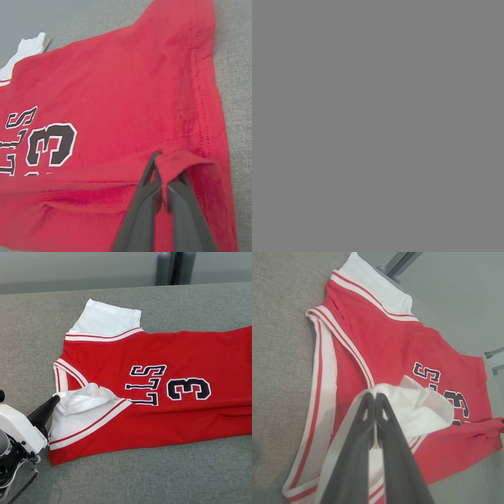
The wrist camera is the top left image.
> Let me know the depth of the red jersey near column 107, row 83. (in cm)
18.3
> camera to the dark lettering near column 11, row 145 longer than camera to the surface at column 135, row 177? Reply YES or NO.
YES
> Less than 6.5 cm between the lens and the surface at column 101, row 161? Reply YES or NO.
NO
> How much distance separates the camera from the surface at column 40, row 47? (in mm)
298
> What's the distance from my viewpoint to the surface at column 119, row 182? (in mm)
129
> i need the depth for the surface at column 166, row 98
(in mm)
135
